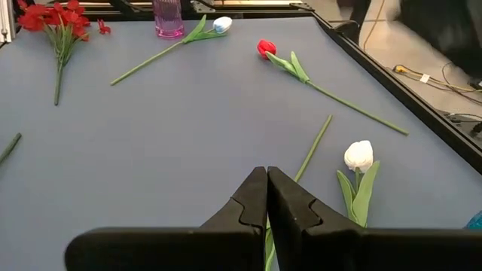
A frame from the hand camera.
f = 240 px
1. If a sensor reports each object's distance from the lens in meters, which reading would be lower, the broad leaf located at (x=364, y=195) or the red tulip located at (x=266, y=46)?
the broad leaf
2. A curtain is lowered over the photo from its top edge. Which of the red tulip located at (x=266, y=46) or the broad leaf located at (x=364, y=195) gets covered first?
the red tulip
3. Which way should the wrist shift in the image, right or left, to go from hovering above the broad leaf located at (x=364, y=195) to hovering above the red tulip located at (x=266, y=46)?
left
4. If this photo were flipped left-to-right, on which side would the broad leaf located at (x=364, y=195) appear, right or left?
left
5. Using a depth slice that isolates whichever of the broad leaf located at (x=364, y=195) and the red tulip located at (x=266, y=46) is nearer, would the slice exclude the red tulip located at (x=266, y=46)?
yes
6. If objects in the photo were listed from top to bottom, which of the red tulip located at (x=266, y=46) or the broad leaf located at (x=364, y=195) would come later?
the broad leaf
